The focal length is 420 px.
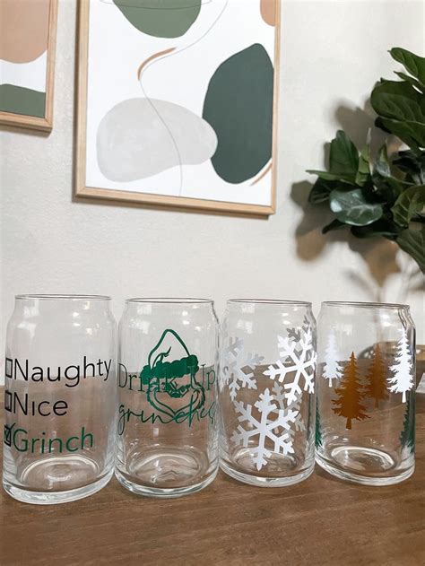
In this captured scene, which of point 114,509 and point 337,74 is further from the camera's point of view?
point 337,74

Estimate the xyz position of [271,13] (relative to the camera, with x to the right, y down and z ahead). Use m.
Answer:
(0.16, -0.73, 1.14)

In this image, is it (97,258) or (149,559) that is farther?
(97,258)

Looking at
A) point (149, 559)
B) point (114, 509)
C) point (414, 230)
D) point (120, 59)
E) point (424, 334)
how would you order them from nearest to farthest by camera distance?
1. point (149, 559)
2. point (114, 509)
3. point (120, 59)
4. point (414, 230)
5. point (424, 334)

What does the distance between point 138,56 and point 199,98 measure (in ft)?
0.56

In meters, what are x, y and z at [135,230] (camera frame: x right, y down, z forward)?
(-0.19, -0.13, 1.03)

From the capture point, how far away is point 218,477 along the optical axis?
17.2 inches

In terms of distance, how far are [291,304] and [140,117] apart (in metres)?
0.75

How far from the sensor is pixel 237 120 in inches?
43.4

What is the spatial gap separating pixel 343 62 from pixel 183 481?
4.28ft

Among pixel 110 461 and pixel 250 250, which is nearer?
pixel 110 461

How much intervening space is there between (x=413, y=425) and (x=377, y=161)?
0.92 m

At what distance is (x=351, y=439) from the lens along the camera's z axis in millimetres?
450

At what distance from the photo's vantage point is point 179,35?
3.40 feet

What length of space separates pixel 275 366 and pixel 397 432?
15cm

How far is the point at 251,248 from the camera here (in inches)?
45.4

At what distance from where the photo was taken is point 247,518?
364 mm

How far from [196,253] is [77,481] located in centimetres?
76

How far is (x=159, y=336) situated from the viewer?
40 centimetres

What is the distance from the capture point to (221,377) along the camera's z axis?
1.49 feet

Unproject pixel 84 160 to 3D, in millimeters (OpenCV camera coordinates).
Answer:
(-291, -280, 958)

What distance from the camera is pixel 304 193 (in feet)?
4.00

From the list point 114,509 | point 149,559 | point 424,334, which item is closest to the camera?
point 149,559
